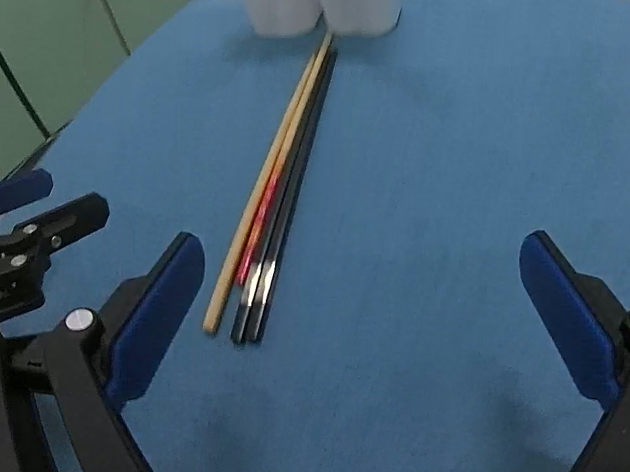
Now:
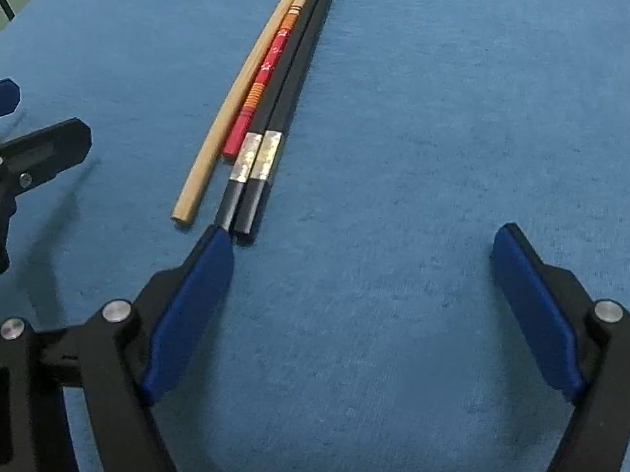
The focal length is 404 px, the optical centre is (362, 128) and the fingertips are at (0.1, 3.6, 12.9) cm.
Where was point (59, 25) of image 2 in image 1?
[88, 160]
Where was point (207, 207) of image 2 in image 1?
[226, 320]
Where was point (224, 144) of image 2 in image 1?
[235, 273]
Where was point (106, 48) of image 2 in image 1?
[132, 187]
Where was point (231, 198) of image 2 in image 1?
[242, 315]
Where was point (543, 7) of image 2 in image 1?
[507, 114]
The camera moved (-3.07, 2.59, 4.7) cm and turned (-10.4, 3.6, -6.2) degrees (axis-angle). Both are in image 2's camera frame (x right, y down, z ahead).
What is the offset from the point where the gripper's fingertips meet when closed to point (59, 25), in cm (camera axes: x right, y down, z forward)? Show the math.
Match in image 1: (88, 160)
Lens distortion: too large to triangulate
Depth by eye ≈ 21.9 cm
Right of the camera ≈ -21.5 cm
Down from the camera ≈ -7.3 cm
Offset = (right, down, depth) − fingertips = (-21.5, -7.3, 21.9) − (0.1, 3.6, 12.9) = (-21.6, -10.9, 9.0) cm
Is that point where the fingertips would close? no
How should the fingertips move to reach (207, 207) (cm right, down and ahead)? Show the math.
Match in image 1: (226, 320)
Lens distortion: too large to triangulate
Depth by eye ≈ 13.6 cm
Right of the camera ≈ -5.6 cm
Down from the camera ≈ 2.8 cm
Offset = (right, down, depth) − fingertips = (-5.6, 2.8, 13.6) − (0.1, 3.6, 12.9) = (-5.7, -0.8, 0.7) cm
Is that point where the fingertips would close? no
